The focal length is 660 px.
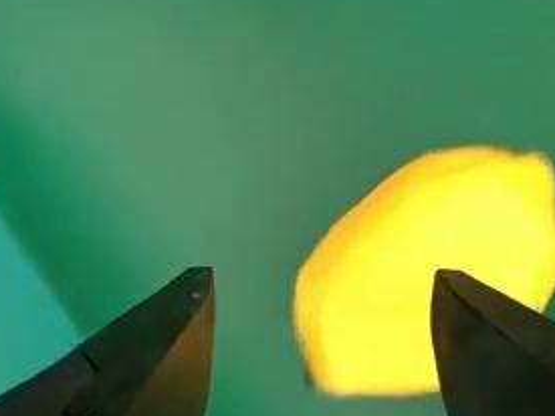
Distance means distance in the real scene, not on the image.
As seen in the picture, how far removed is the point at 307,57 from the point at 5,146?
99 mm

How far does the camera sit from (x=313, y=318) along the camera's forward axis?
0.137 meters

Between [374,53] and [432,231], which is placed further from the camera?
[374,53]

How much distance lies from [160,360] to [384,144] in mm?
119

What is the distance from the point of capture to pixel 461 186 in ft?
0.435

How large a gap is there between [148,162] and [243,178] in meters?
0.030

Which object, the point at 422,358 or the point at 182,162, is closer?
the point at 422,358

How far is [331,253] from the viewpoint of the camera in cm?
14.1

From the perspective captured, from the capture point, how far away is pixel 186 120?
191 mm

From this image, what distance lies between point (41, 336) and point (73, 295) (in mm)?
16

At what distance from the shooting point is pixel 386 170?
17.8 cm

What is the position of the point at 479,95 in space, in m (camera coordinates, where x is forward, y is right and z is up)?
(0.173, 0.054, 0.030)

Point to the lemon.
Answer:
[430, 265]

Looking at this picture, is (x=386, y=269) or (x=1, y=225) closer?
(x=386, y=269)

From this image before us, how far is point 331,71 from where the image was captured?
182 mm

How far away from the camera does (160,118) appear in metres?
0.193

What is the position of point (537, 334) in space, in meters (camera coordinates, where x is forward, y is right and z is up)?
(0.081, 0.032, -0.015)

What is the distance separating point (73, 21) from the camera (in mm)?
201
